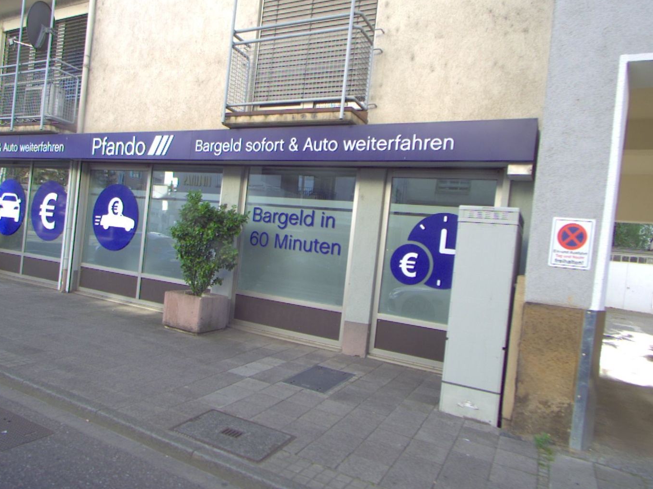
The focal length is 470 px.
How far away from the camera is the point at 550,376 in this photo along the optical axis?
411 cm

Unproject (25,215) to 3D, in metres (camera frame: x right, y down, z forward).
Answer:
(-6.47, -0.61, 9.58)

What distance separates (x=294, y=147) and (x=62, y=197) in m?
5.59

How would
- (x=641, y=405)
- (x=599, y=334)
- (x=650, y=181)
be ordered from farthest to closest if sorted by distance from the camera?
(x=650, y=181) → (x=641, y=405) → (x=599, y=334)

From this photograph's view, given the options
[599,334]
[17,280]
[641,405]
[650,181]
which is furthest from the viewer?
[650,181]

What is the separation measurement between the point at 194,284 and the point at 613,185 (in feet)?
16.4

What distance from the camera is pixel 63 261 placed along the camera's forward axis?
28.3 feet

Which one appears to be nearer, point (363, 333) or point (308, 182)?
point (363, 333)

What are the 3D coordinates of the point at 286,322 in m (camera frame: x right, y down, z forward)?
(-0.59, 1.09, 6.81)

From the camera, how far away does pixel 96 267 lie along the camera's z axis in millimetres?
8470

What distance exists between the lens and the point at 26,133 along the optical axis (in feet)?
28.3

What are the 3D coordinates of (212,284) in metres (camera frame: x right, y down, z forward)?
(-1.72, 0.59, 6.98)

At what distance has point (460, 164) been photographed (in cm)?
587

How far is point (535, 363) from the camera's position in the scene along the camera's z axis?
4182mm

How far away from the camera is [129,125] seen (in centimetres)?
828

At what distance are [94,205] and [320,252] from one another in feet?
15.8

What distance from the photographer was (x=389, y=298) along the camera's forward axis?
6268mm

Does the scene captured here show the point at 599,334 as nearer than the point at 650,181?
Yes

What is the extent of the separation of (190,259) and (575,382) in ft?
15.4

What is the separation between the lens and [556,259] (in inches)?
164

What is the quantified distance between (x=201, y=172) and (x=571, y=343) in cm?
670

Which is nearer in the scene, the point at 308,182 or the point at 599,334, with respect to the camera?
the point at 599,334

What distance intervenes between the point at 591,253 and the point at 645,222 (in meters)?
10.5
